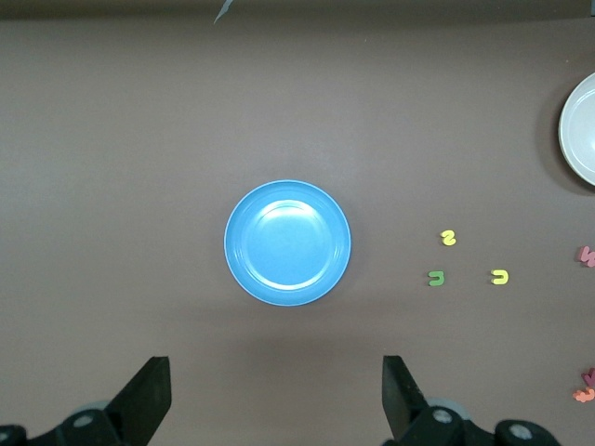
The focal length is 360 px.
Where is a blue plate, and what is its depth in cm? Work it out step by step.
Position in the image: (288, 237)
Edge pixels: (224, 242), (350, 242)
Span in pixels = 350 - 224 = 126 px
Physical span: about 19.7 cm
Distance = focal length * physical span / span in pixels = 360 * 19.7 / 126 = 56.3 cm
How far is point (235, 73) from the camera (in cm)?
58.4
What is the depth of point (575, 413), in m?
0.59
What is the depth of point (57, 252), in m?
0.59
